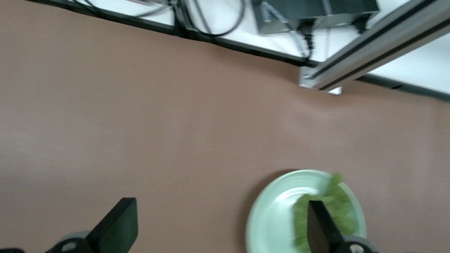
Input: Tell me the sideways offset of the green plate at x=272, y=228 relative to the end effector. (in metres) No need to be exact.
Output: right by 0.06 m
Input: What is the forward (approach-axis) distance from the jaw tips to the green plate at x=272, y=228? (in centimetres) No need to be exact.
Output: 28 cm
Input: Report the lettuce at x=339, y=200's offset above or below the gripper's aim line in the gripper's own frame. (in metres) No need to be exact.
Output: down by 0.13 m
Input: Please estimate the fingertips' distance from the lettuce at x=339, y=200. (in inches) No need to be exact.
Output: 15 in
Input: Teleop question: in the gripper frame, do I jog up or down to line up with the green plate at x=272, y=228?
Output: down
